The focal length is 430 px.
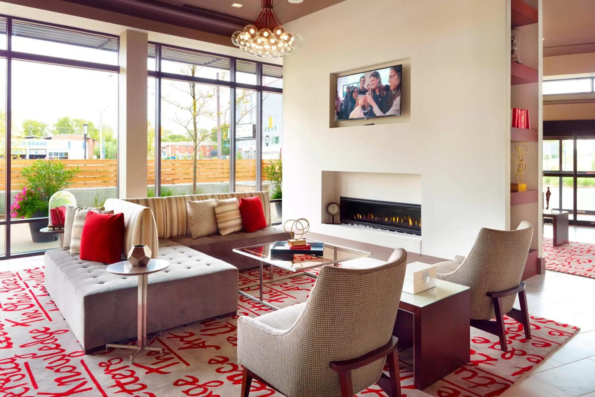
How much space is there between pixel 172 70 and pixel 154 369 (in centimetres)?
529

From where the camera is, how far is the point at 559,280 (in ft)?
15.3

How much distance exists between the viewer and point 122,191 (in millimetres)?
6227

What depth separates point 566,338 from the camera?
10.4ft

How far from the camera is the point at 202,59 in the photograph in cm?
714

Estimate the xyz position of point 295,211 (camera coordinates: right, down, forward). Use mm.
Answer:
(-34, 207, 7023)

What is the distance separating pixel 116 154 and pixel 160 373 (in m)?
4.42

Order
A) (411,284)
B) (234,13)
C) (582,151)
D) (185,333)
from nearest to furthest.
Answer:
1. (411,284)
2. (185,333)
3. (234,13)
4. (582,151)

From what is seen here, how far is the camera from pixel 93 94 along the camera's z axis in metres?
6.11

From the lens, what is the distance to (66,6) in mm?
5402

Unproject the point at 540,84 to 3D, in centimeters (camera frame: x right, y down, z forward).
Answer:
(269, -126, 473)

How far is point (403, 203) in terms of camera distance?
5.64 meters

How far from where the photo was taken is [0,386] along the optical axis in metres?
2.46

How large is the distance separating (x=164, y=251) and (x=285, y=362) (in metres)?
2.66

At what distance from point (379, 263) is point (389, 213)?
2.64 ft

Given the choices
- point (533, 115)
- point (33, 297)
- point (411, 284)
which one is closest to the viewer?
point (411, 284)

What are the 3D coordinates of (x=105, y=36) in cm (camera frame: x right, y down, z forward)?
(-276, -233, 614)

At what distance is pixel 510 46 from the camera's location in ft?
14.5

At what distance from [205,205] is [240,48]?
1.91 metres

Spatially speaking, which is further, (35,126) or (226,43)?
(226,43)

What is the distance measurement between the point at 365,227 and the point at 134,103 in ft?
12.3

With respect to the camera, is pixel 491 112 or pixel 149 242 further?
pixel 491 112
